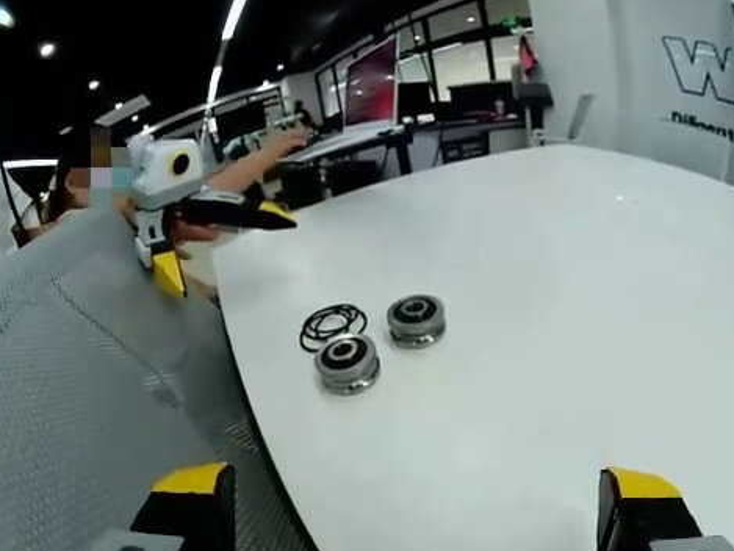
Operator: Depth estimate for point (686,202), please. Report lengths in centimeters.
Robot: Its depth is about 31.9cm.
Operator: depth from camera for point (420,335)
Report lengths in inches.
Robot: It's 8.6in away.
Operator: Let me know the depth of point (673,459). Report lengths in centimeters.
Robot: 8.9cm from the camera.
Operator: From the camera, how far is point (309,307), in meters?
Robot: About 0.296m from the camera.
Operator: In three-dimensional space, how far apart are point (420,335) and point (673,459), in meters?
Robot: Roughly 0.177m.
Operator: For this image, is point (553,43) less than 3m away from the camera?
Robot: yes
